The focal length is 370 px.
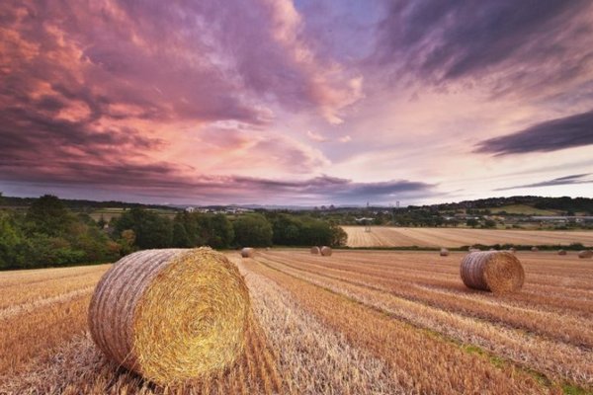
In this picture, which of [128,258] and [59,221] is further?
[59,221]

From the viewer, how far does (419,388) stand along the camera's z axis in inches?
180

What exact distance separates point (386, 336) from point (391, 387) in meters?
2.18

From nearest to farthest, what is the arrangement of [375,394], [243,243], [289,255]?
[375,394], [289,255], [243,243]

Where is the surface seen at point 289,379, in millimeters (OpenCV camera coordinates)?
(-94, 2304, 4734)

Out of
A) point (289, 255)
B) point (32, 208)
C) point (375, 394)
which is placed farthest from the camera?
point (32, 208)

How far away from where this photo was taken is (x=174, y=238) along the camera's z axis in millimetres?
60531

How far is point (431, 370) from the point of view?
203 inches

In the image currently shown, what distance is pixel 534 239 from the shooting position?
51219mm

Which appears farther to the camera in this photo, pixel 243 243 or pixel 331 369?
pixel 243 243

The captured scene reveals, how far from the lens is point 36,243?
37.2 meters

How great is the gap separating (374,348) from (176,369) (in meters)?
3.11

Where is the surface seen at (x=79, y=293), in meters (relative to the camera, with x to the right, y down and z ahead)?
(-6.98, 3.10, 12.05)

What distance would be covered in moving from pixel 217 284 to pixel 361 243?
5434 cm

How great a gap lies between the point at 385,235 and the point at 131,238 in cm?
4156

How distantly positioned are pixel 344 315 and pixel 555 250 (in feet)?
145

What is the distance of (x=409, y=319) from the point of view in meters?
8.45

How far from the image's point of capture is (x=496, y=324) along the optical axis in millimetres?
8258

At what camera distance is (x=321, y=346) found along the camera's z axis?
6203 mm

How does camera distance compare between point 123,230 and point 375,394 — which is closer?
point 375,394

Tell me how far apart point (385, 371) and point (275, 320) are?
3.42 metres

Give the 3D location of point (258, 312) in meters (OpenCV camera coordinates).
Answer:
(-0.91, 2.74, 8.92)

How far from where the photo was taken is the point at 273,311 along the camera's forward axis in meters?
9.10
